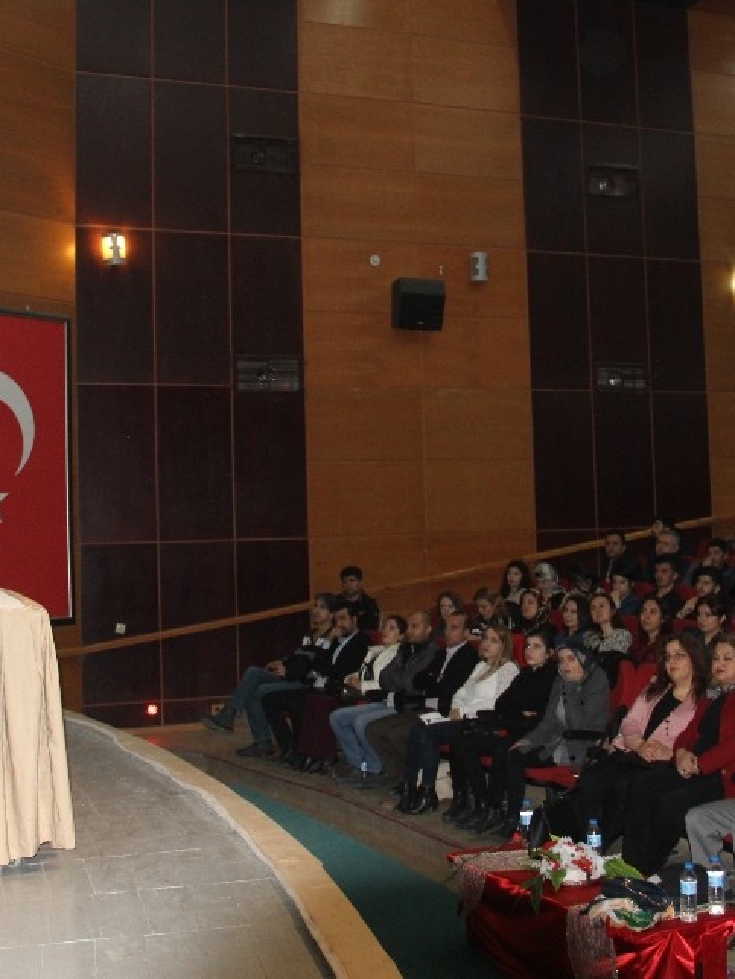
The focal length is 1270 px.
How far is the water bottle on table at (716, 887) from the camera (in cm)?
382.6
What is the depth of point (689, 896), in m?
3.80
